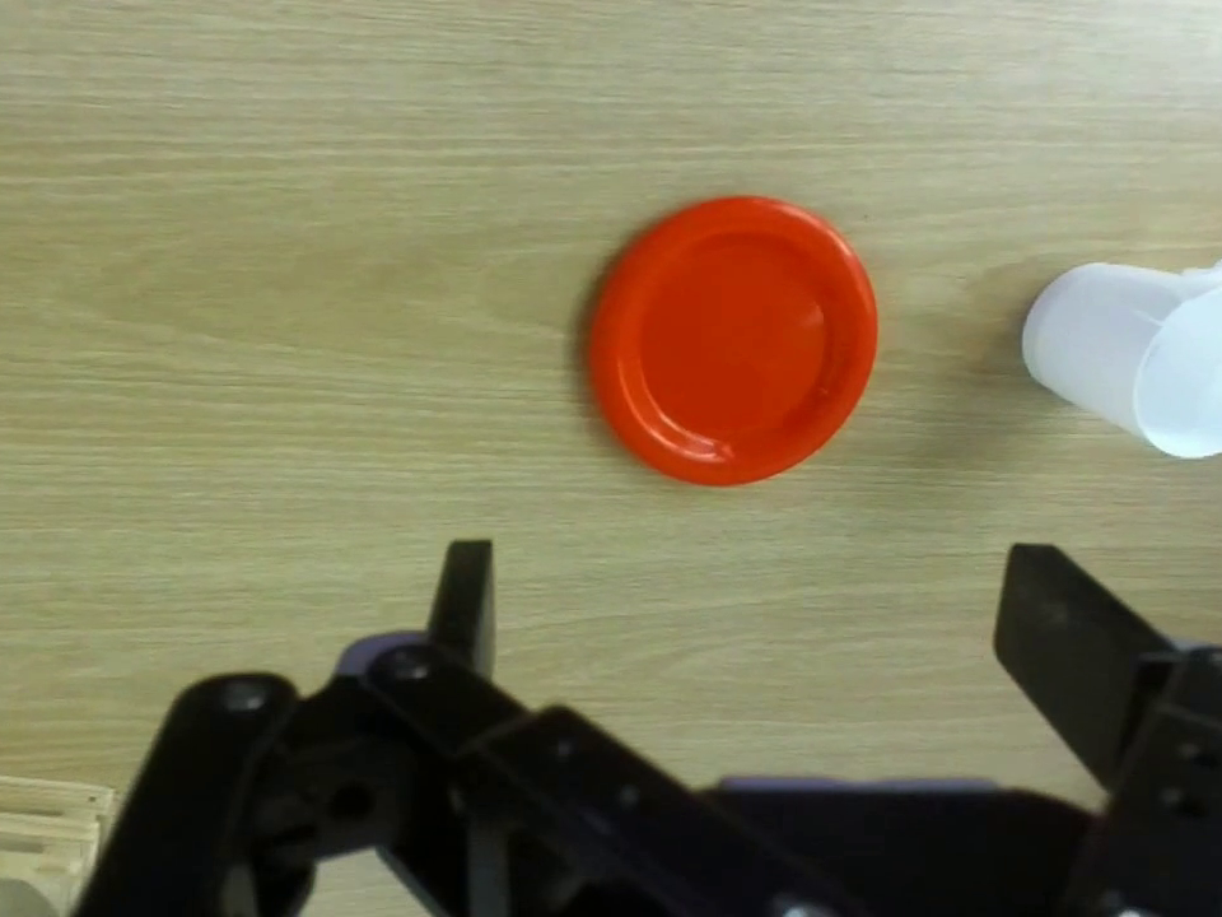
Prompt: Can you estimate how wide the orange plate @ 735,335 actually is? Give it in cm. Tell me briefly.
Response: Somewhere near 13.6 cm.

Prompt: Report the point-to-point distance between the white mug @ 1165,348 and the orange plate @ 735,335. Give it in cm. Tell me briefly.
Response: Just about 17.7 cm.

